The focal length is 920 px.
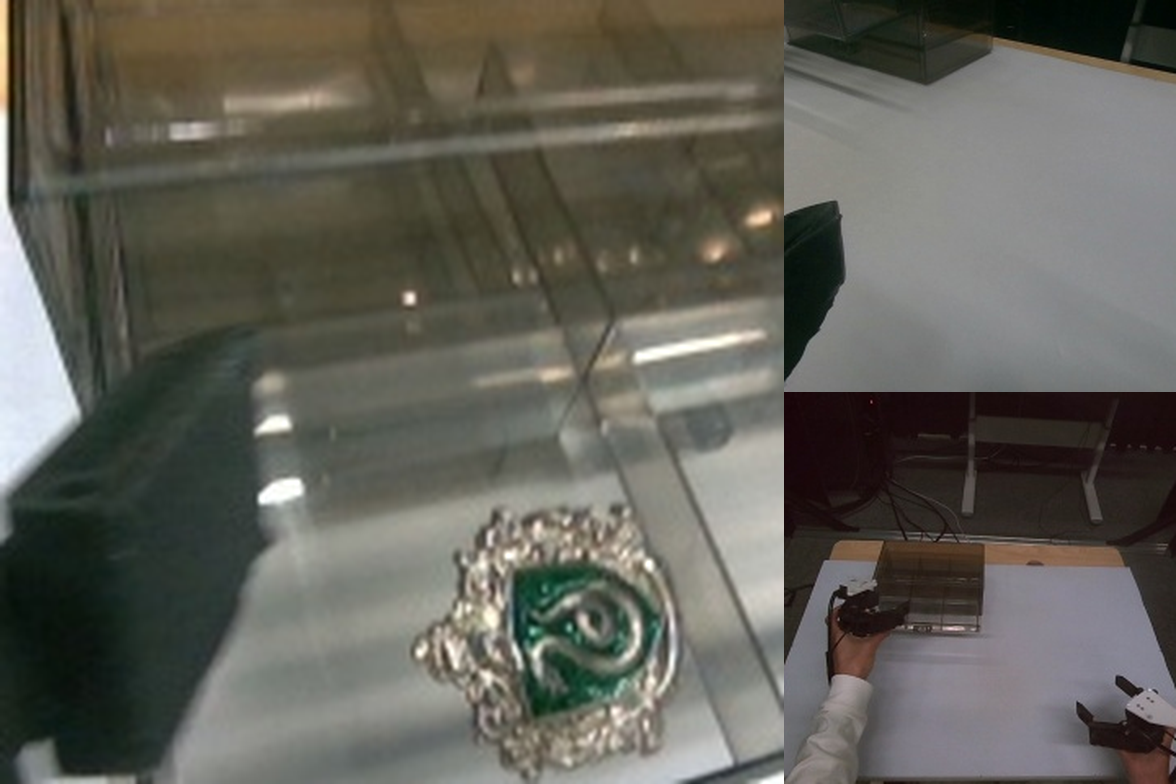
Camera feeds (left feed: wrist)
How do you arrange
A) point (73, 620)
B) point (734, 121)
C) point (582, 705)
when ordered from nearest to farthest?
point (73, 620), point (582, 705), point (734, 121)

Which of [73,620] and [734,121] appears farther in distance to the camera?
[734,121]

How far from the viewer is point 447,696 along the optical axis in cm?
19.5

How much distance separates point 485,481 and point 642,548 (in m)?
0.094

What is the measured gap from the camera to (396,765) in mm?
187

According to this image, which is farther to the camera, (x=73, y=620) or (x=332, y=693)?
(x=332, y=693)

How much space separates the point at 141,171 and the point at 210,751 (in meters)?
0.117

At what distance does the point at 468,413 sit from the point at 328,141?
74mm

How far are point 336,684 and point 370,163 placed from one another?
11.3 centimetres

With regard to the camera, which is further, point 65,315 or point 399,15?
point 399,15

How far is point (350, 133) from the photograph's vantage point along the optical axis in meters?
0.132

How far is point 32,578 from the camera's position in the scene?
0.070 meters

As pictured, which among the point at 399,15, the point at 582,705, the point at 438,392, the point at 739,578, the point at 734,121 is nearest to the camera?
the point at 582,705

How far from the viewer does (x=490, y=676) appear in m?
0.117

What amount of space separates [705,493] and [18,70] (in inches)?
6.92

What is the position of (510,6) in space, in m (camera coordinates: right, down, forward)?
(0.034, -0.110, 0.256)

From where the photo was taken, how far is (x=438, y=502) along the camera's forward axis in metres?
0.221

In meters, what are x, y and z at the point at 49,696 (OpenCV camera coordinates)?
(-0.026, 0.023, 0.073)

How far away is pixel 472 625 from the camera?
0.118 meters

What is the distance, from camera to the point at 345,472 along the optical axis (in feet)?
0.732

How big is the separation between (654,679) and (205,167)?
0.093m

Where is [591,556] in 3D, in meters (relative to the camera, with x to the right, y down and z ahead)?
(0.028, 0.023, 0.127)

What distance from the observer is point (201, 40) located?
0.241 meters
